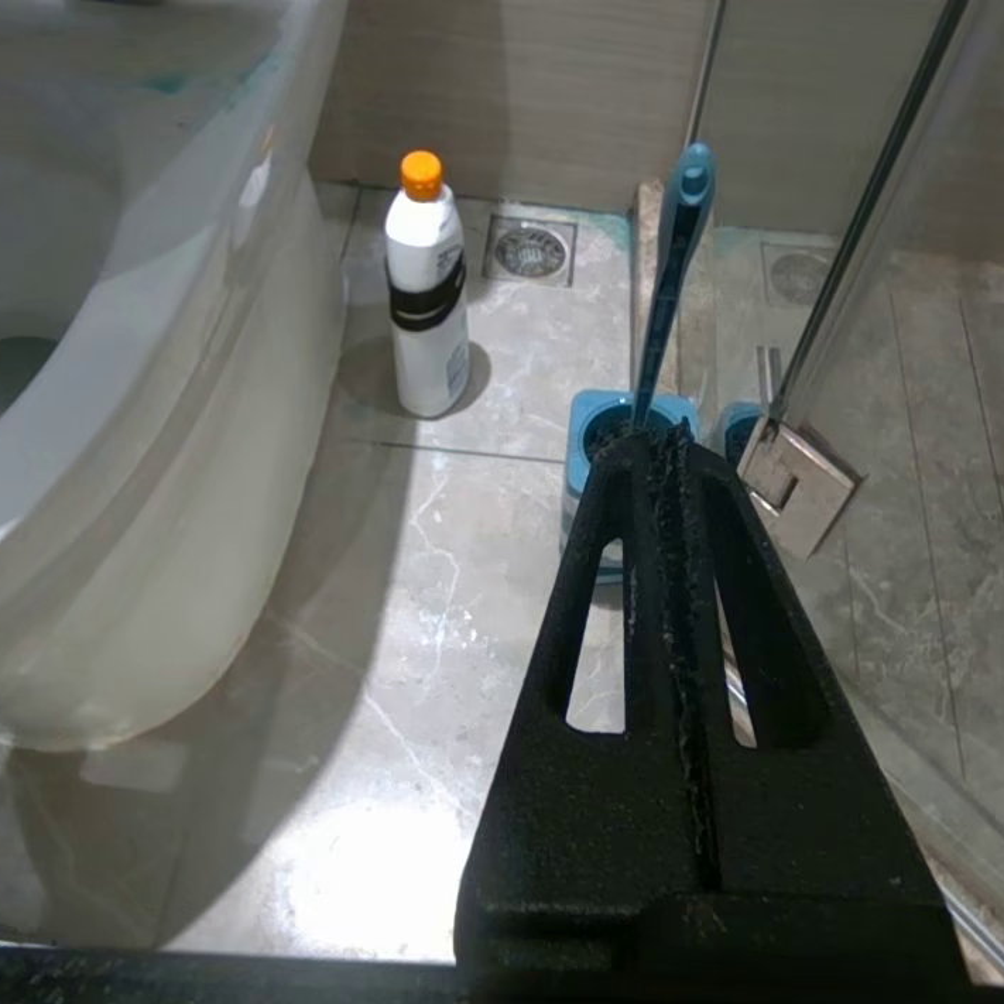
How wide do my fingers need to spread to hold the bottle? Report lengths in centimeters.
6.8 cm
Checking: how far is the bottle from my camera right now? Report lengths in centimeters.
75.5 cm
